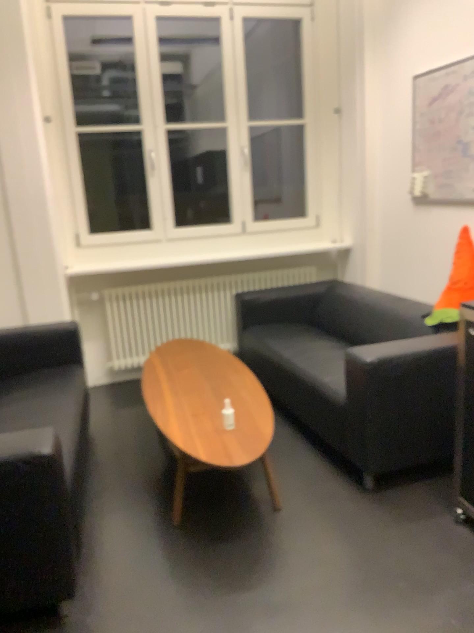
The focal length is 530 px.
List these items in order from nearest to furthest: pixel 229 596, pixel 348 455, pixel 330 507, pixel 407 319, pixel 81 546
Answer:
1. pixel 229 596
2. pixel 81 546
3. pixel 330 507
4. pixel 348 455
5. pixel 407 319

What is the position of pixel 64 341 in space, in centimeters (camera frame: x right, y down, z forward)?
(-99, 18, 309)

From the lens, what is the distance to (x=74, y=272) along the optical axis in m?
3.64

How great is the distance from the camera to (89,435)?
307 centimetres

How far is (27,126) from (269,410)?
2187 millimetres

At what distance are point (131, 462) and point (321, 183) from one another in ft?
8.56

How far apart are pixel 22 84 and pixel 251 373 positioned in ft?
7.33

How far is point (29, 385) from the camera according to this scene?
9.18 ft

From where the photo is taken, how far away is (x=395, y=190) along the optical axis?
339cm

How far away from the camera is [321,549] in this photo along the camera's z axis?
205 cm

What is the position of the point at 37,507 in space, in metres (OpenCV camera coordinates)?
(-0.61, 0.60, 1.63)

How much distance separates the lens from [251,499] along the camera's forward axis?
238 cm

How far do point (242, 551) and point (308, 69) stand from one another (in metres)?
3.54

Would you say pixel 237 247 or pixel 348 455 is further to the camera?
pixel 237 247

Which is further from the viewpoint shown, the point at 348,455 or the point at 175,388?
the point at 175,388

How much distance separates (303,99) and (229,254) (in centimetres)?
139

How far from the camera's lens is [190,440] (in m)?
2.15

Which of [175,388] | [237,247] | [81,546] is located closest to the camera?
[81,546]

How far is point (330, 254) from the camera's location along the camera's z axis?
13.8ft

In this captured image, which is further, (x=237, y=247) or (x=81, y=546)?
(x=237, y=247)

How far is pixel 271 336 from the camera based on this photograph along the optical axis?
357 cm

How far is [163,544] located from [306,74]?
3.54 meters

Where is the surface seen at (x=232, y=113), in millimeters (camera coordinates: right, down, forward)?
(-29, -1443, 3939)
